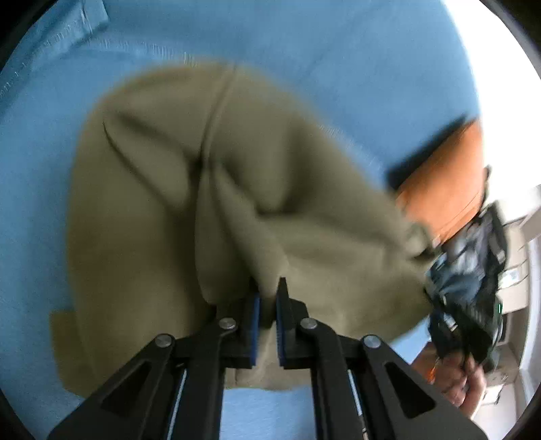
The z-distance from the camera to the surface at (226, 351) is 64 mm.
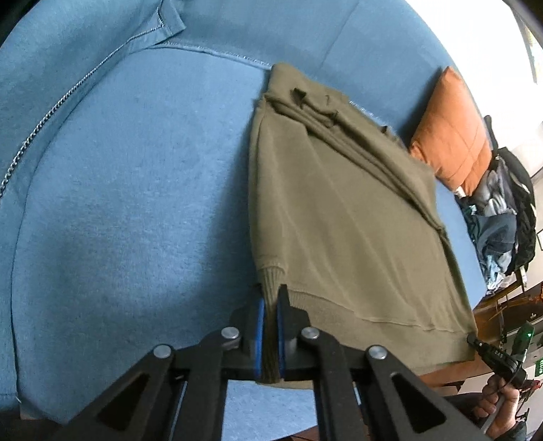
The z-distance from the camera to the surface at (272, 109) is 271 mm.
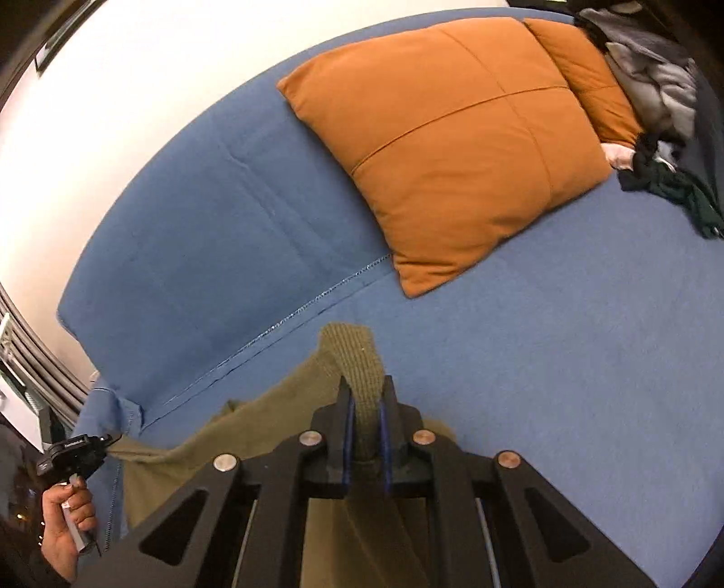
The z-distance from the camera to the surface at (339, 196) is 426 mm.
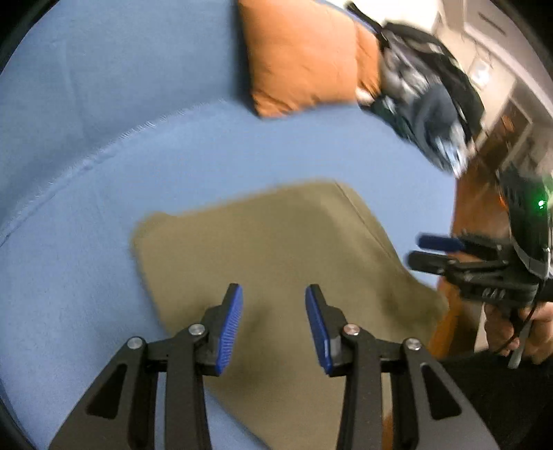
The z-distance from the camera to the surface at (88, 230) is 243 mm.
